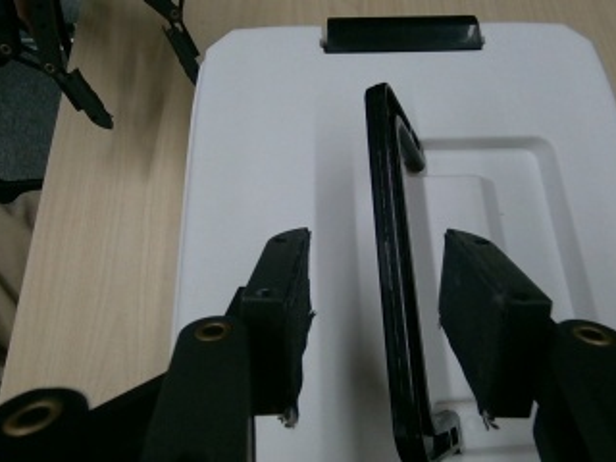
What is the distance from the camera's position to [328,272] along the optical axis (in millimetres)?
149

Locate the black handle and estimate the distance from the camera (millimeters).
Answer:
(389,289), 109 millimeters

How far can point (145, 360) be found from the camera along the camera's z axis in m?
0.279

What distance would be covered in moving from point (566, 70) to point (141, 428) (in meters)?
0.203

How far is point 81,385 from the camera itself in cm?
27.6

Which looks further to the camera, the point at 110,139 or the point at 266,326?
the point at 110,139

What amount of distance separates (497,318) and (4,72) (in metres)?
1.514

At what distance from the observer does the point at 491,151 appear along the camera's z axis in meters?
0.166

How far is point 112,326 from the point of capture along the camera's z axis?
0.944ft

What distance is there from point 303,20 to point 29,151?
1.033 m

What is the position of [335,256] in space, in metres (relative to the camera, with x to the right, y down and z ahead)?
(0.010, 0.009, 0.151)

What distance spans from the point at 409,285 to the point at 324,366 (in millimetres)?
60

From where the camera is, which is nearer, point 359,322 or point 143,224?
point 359,322

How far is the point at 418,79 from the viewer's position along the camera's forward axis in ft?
0.577

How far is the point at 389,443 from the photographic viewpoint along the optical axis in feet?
0.420

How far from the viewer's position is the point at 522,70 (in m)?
0.175

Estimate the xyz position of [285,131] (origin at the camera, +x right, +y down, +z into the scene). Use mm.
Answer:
(-9, -40, 170)
